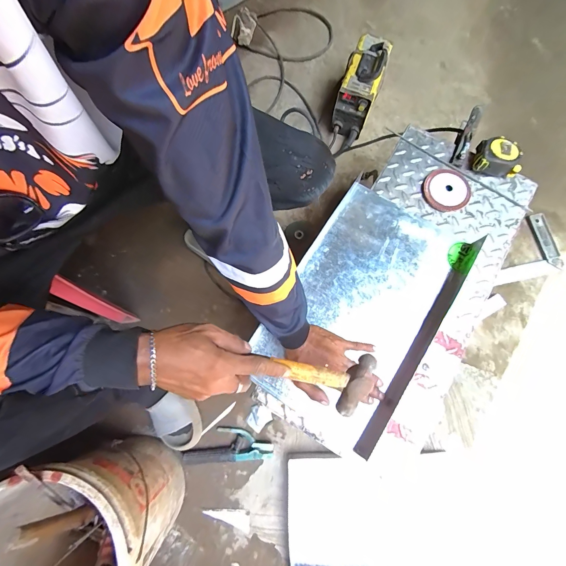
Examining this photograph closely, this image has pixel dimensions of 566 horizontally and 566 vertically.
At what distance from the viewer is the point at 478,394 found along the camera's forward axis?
2.651ft

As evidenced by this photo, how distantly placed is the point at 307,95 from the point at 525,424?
48.23 inches

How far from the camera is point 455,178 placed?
24.44 inches

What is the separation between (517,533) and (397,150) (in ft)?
3.254

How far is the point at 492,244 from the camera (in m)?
0.593

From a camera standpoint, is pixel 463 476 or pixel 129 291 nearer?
pixel 463 476

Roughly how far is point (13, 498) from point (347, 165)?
1147mm

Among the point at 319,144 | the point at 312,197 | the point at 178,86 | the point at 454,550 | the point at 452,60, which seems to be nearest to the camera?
the point at 178,86

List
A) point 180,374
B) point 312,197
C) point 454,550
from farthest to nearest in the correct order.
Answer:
point 454,550, point 312,197, point 180,374

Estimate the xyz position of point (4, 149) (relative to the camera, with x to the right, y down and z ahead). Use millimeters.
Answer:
(-181, -86, 191)

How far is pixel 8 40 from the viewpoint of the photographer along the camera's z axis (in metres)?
0.132

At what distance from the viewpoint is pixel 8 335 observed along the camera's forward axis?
280 mm

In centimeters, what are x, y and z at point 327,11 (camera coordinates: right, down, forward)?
(17.4, -107.5, 116.4)

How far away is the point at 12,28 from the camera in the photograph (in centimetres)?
13.1

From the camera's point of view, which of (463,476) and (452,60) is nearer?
(463,476)

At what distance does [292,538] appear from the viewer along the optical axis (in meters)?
0.726

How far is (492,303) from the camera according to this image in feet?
2.825

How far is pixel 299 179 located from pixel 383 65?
2.155ft

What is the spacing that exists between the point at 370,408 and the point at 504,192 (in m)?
0.527

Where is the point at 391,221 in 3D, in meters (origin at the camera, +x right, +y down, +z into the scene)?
(0.223, -0.126, 0.604)

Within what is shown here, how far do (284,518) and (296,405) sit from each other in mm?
436

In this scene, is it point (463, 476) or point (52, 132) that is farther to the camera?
point (463, 476)

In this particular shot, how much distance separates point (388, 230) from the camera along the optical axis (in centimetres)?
60.2
